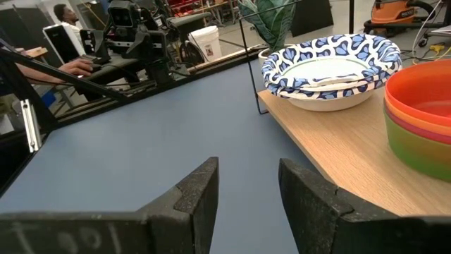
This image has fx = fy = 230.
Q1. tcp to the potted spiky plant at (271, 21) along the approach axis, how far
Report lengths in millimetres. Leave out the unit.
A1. 431

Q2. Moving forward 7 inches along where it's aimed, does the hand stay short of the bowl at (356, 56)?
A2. Yes.

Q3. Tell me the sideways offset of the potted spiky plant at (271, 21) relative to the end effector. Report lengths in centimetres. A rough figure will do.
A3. right: 8

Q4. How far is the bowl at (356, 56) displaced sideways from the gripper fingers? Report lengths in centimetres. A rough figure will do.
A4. right: 18

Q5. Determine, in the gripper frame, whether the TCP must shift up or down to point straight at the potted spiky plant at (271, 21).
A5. up

